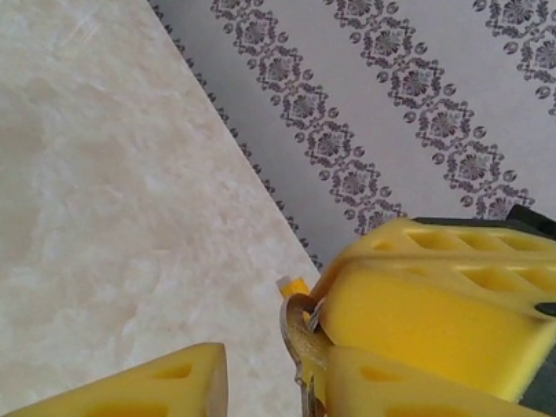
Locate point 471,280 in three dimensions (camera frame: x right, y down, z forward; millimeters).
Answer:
(39, 14, 109)

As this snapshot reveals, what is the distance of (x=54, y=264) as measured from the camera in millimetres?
368

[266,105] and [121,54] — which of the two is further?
[266,105]

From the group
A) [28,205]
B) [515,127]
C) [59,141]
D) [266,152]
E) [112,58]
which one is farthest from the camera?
[266,152]

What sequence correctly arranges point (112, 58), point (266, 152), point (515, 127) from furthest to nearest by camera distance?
1. point (266, 152)
2. point (515, 127)
3. point (112, 58)

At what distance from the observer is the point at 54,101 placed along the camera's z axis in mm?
449

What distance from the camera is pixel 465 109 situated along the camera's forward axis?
0.618 m

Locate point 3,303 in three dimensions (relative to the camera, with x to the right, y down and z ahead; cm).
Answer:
(-16.5, 5.7, 32.6)

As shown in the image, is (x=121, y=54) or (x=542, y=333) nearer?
(x=542, y=333)

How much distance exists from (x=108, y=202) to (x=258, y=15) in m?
0.380

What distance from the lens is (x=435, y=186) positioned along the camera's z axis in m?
0.650

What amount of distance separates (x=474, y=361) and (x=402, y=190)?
0.588 meters

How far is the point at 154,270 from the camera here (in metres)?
0.440

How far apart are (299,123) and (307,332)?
0.616m

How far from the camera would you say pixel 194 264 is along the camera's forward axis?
0.481m

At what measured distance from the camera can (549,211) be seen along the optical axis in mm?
604

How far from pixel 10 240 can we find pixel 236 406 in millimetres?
211

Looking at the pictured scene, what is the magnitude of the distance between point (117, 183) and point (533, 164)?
0.445m

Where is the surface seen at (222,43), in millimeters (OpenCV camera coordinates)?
(-76, -226, 730)

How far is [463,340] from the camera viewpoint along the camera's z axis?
95 millimetres

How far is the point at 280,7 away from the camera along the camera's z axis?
2.254ft

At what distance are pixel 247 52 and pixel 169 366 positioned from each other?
2.221ft

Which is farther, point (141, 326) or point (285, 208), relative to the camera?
point (285, 208)
